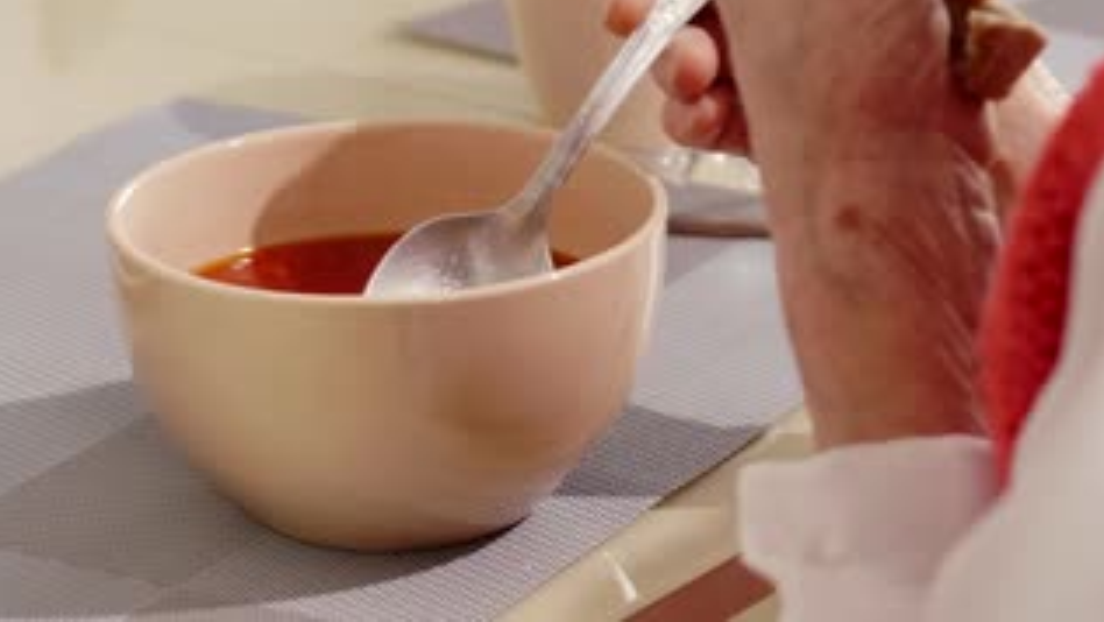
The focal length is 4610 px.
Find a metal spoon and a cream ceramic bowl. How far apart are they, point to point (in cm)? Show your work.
Metal spoon: pixel (529, 207), depth ≈ 114.7 cm
Cream ceramic bowl: pixel (361, 361), depth ≈ 106.1 cm
Offset across the image ≈ 4.5 cm
Depth offset = 114.7 - 106.1 = 8.6 cm
Distance = √(offset across the image² + depth offset²) = √(4.5² + 8.6²) = 9.7 cm
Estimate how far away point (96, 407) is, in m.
1.16
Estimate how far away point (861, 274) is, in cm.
109.3
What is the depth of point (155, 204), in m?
1.13
